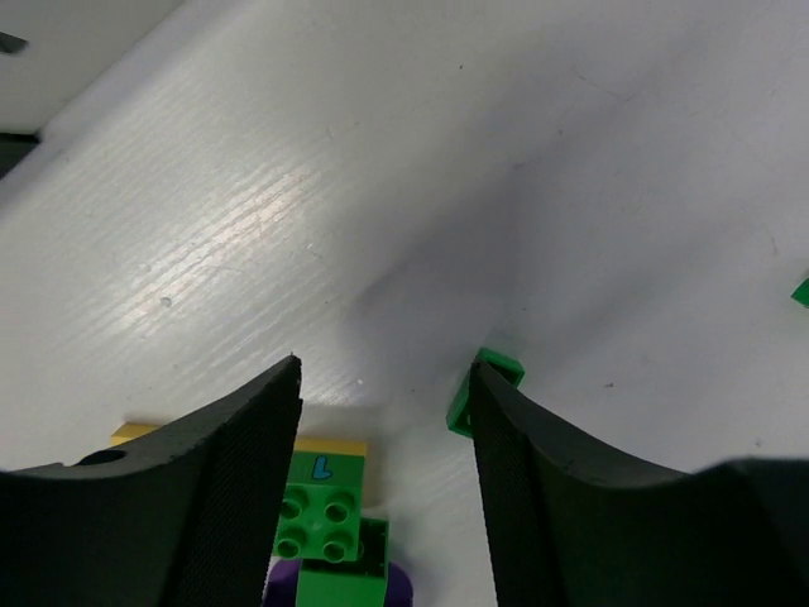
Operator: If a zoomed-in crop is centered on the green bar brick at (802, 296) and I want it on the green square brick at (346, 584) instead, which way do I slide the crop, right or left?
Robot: left
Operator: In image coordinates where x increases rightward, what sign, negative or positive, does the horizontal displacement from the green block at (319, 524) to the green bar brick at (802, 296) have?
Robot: positive
